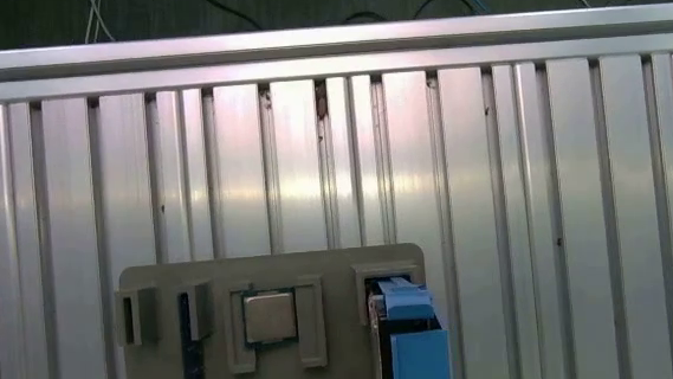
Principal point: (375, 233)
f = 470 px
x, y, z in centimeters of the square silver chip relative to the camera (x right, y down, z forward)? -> (-6.9, 5.5, 30.9)
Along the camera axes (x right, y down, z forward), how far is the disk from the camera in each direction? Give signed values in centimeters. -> (1.5, 4.5, 16.9)
